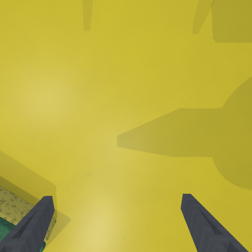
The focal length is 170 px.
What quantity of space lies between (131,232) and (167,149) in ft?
0.310

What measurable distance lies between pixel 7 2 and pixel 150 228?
21.5 centimetres

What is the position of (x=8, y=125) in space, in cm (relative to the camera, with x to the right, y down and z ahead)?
(-9.4, -0.1, 13.1)

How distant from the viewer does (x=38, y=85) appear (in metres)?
0.123

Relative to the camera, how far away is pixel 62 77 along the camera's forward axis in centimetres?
12.2

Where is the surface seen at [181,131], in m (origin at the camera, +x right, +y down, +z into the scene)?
(0.044, 0.004, 0.137)

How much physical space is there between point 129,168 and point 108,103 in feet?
0.194

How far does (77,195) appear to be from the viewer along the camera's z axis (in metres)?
0.153

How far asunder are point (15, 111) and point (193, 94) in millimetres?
137

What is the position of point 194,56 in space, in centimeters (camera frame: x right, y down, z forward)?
(4.8, -4.8, 12.0)

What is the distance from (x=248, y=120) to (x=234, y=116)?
0.012 meters

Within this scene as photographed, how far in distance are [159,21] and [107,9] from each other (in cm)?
3.5

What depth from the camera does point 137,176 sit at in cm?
14.8

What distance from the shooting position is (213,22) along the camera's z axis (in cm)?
11.4

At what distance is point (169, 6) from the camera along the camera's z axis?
0.111 metres

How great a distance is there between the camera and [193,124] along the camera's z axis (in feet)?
0.444

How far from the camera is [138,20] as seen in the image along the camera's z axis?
0.370ft

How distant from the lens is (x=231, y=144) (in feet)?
0.463
